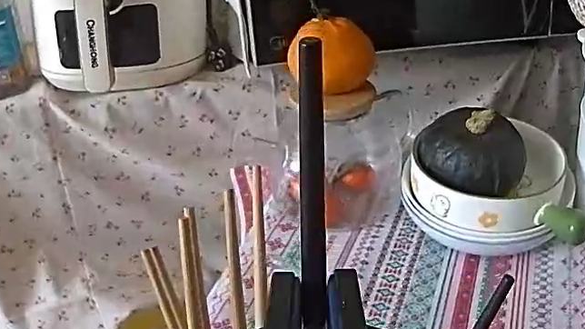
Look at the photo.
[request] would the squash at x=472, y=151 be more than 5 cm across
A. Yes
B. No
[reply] A.
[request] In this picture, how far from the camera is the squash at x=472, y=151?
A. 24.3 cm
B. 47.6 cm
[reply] B.
